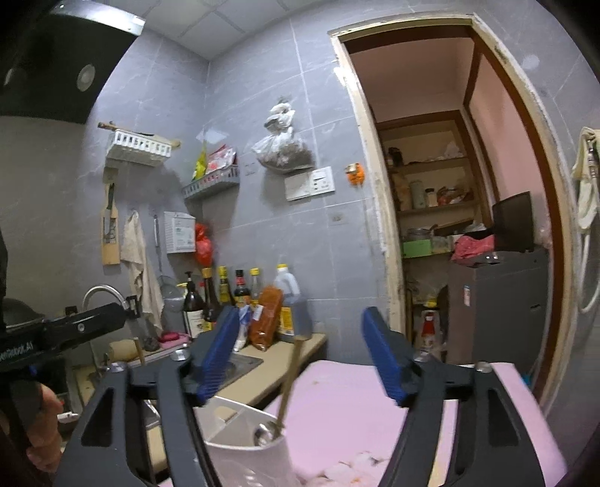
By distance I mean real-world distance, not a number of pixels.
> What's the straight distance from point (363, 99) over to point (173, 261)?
A straight line from point (363, 99) to point (173, 261) would be 37.1 in long.
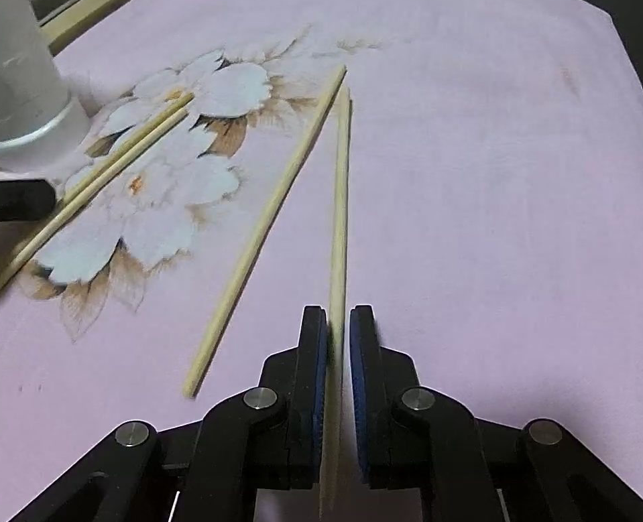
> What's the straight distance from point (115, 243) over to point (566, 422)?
A straight line from point (115, 243) to point (566, 422) would be 7.2 in long.
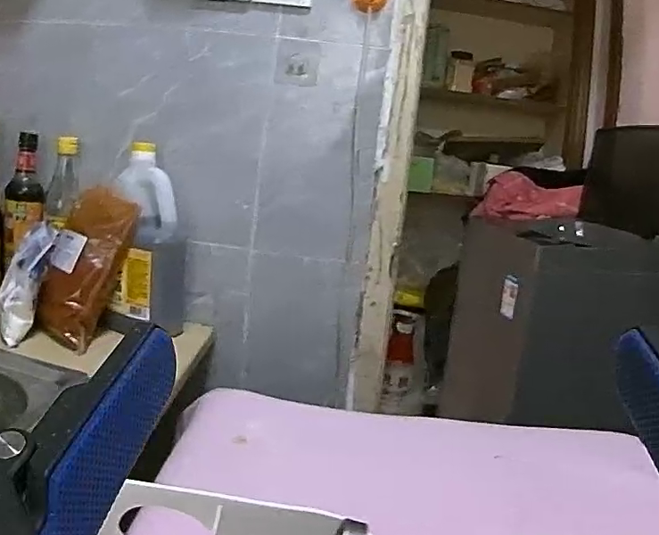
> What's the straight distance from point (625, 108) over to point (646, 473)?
A straight line from point (625, 108) to point (646, 473) would be 61.0 in long.
